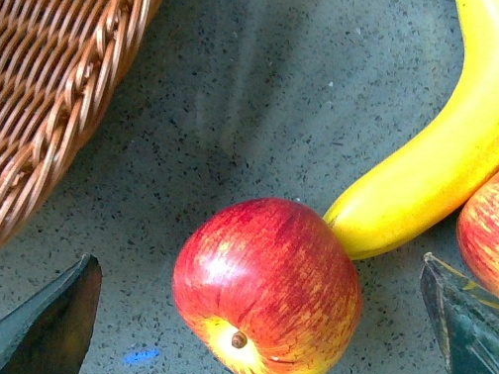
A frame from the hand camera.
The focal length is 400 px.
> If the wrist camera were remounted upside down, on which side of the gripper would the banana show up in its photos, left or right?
left
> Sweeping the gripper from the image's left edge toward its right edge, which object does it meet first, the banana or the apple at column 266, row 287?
the apple
